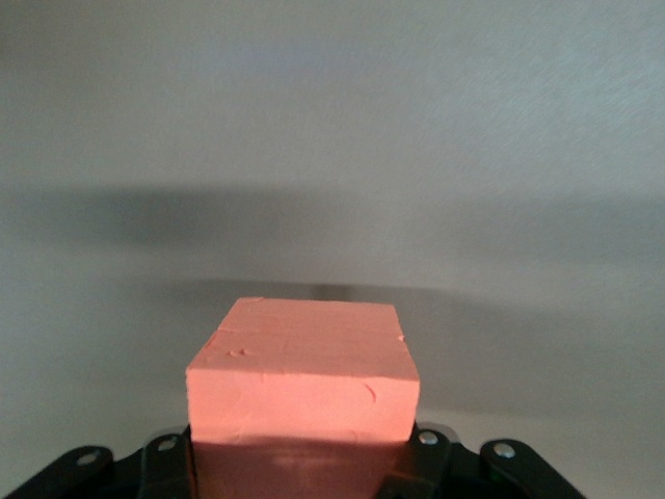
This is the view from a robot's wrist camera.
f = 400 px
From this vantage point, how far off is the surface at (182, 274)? ~21.8 cm
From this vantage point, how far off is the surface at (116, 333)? ~23.2 cm
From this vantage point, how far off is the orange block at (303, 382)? ~10.4 cm
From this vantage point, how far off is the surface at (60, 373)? ~24.3 cm
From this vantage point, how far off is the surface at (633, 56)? ~17.2 cm
